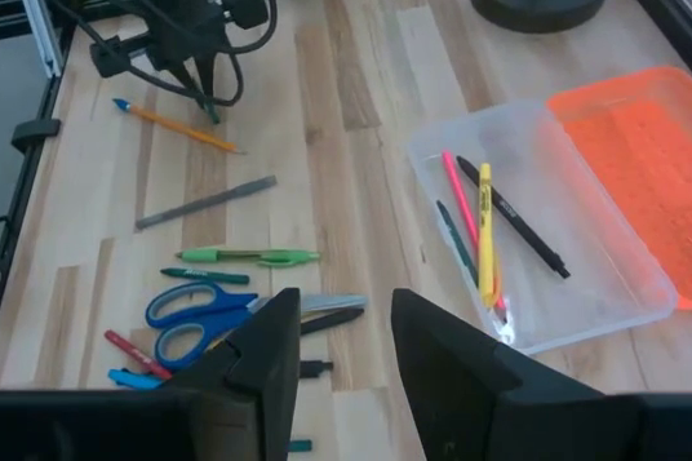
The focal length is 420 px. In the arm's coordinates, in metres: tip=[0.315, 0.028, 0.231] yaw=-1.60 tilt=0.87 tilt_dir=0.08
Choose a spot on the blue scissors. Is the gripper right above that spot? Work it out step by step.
Blue scissors: pixel (216, 318)
Spot straight below the gripper: (361, 409)
Error right in the picture ≈ -0.121 m
Error up in the picture ≈ 0.073 m
Picture right, in the arm's axes = (cos(yaw), sin(yaw)) = (cos(-1.60), sin(-1.60)) = (-0.029, -1.000)
Picture up, in the arm's axes = (-sin(yaw), cos(yaw)) = (1.000, -0.029)
Move = error right × picture right + error up × picture up = -0.121 × (-0.029, -1.000) + 0.073 × (1.000, -0.029) = (0.077, 0.119) m
Goal = tip + move = (0.315, 0.028) + (0.077, 0.119) = (0.392, 0.147) m
Length of the move = √(0.077² + 0.119²) = 0.142 m
Lined up (within 0.02 m)? 0.142 ≥ 0.02, so no
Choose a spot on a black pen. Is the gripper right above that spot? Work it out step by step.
Black pen: pixel (536, 243)
Spot straight below the gripper: (361, 409)
Error right in the picture ≈ 0.154 m
Error up in the picture ≈ 0.128 m
Picture right, in the arm's axes = (cos(yaw), sin(yaw)) = (cos(-1.60), sin(-1.60)) = (-0.029, -1.000)
Picture up, in the arm's axes = (-sin(yaw), cos(yaw)) = (1.000, -0.029)
Move = error right × picture right + error up × picture up = 0.154 × (-0.029, -1.000) + 0.128 × (1.000, -0.029) = (0.124, -0.158) m
Goal = tip + move = (0.315, 0.028) + (0.124, -0.158) = (0.439, -0.130) m
Length of the move = √(0.124² + (-0.158)²) = 0.201 m
Lined up (within 0.02 m)? 0.201 ≥ 0.02, so no
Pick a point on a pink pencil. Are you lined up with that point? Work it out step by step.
Pink pencil: pixel (448, 156)
Spot straight below the gripper: (361, 409)
Error right in the picture ≈ 0.097 m
Error up in the picture ≈ 0.227 m
Picture right, in the arm's axes = (cos(yaw), sin(yaw)) = (cos(-1.60), sin(-1.60)) = (-0.029, -1.000)
Picture up, in the arm's axes = (-sin(yaw), cos(yaw)) = (1.000, -0.029)
Move = error right × picture right + error up × picture up = 0.097 × (-0.029, -1.000) + 0.227 × (1.000, -0.029) = (0.224, -0.104) m
Goal = tip + move = (0.315, 0.028) + (0.224, -0.104) = (0.539, -0.076) m
Length of the move = √(0.224² + (-0.104)²) = 0.247 m
Lined up (within 0.02 m)? 0.247 ≥ 0.02, so no
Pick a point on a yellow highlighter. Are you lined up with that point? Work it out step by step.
Yellow highlighter: pixel (488, 292)
Spot straight below the gripper: (361, 409)
Error right in the picture ≈ 0.105 m
Error up in the picture ≈ 0.082 m
Picture right, in the arm's axes = (cos(yaw), sin(yaw)) = (cos(-1.60), sin(-1.60)) = (-0.029, -1.000)
Picture up, in the arm's axes = (-sin(yaw), cos(yaw)) = (1.000, -0.029)
Move = error right × picture right + error up × picture up = 0.105 × (-0.029, -1.000) + 0.082 × (1.000, -0.029) = (0.079, -0.107) m
Goal = tip + move = (0.315, 0.028) + (0.079, -0.107) = (0.394, -0.079) m
Length of the move = √(0.079² + (-0.107)²) = 0.133 m
Lined up (within 0.02 m)? 0.133 ≥ 0.02, so no
